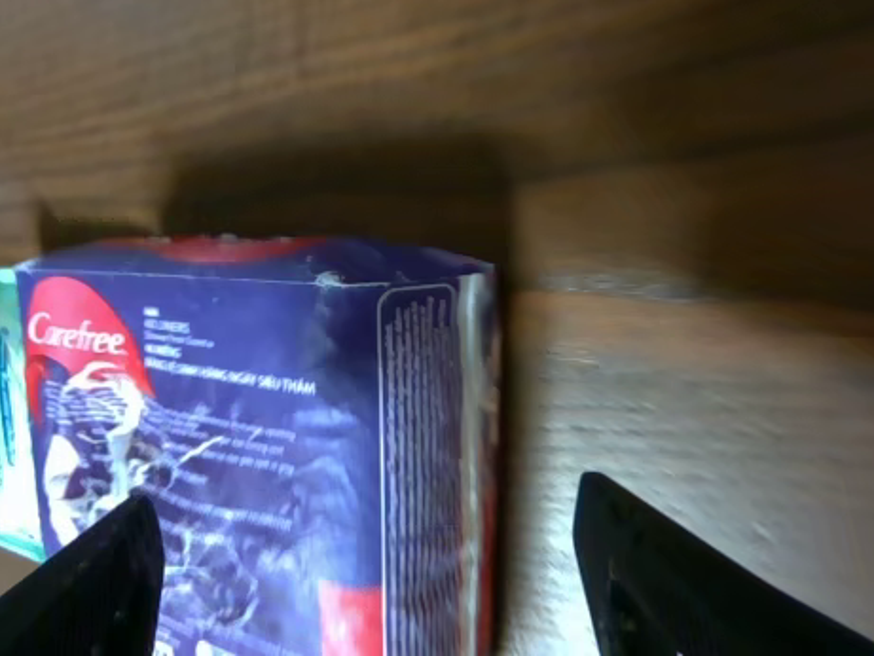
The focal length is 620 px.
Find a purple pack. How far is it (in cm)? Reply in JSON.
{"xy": [262, 374], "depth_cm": 12.0}
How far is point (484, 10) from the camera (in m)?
0.14
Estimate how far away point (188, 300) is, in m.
0.13
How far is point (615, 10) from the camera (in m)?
0.13
